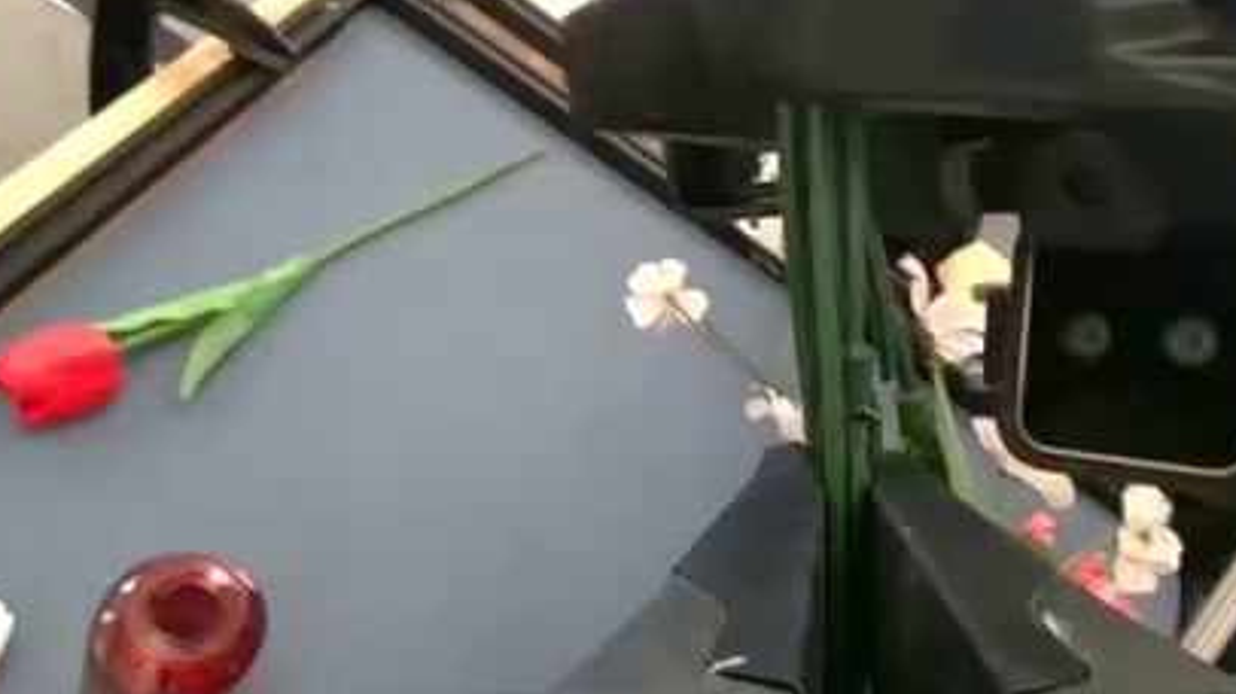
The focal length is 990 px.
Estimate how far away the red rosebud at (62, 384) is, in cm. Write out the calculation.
Real size ≈ 4.2 cm
Endpoints: (43, 327), (74, 419)
Apparent size = √((74 - 43)² + (419 - 327)²) = 97 px
Distance from the camera = focal length × real size / apparent size = 990 × 4.2 / 97 = 42.9 cm
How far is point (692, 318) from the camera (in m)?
0.62
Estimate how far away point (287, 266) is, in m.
0.51
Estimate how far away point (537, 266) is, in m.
0.60
